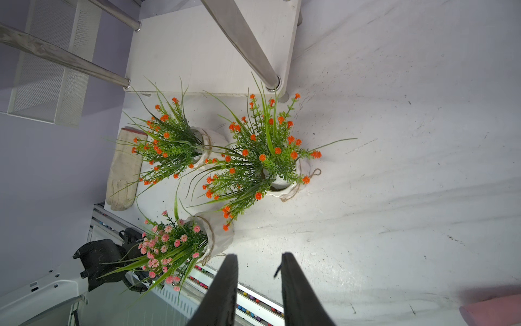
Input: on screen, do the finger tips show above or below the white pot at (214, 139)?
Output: below
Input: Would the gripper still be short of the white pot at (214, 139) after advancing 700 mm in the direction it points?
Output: no
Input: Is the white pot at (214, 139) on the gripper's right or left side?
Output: left
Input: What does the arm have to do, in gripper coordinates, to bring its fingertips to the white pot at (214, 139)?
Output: left 95 mm, down 51 mm and forward 303 mm
